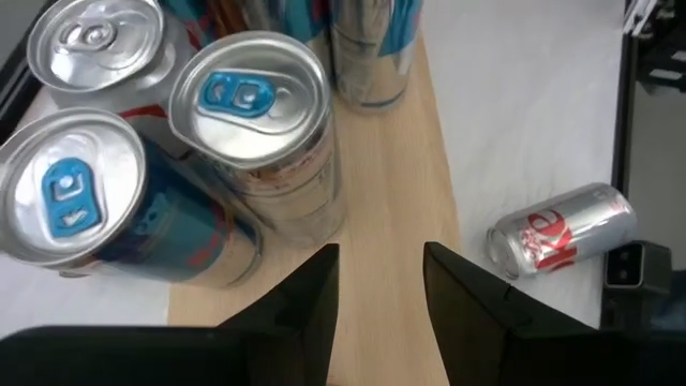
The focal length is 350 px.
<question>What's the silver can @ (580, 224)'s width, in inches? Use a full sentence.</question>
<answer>In reality, the silver can @ (580, 224) is 2.4 inches wide.</answer>
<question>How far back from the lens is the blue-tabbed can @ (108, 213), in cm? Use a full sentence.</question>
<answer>The blue-tabbed can @ (108, 213) sits 10.4 centimeters from the camera.</answer>
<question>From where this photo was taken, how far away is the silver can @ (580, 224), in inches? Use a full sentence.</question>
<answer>The silver can @ (580, 224) has a depth from the camera of 12.2 inches.</answer>
